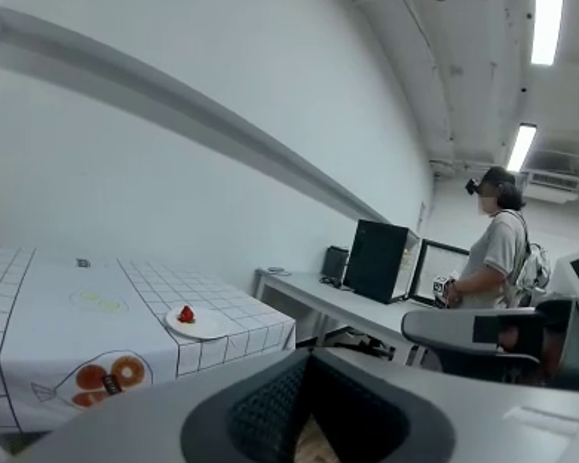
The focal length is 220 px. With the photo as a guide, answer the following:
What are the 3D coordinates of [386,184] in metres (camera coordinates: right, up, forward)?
(1.001, 0.499, 2.176)

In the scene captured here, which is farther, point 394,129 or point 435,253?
point 394,129

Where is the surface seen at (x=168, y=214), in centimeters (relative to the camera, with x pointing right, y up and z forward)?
(-52.0, 7.7, 91.8)

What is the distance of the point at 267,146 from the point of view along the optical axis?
1.193 m

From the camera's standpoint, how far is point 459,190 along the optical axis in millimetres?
3648

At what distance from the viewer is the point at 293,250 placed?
154.2 cm

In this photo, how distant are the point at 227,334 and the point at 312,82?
1370 mm

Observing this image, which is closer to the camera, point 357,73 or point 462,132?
point 357,73

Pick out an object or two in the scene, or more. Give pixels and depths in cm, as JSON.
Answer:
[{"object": "plate", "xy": [192, 322], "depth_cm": 47.0}]

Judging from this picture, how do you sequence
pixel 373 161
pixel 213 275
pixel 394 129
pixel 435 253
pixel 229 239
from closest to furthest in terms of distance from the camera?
pixel 213 275 < pixel 229 239 < pixel 435 253 < pixel 373 161 < pixel 394 129

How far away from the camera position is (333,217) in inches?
71.85

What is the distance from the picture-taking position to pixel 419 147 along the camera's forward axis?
2.891m

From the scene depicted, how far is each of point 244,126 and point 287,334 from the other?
0.923 metres

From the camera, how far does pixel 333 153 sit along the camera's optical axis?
145.8cm

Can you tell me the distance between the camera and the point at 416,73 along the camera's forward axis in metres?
1.916

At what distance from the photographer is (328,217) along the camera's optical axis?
1.776m

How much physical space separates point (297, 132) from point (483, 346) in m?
1.258

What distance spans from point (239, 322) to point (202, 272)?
45.5cm
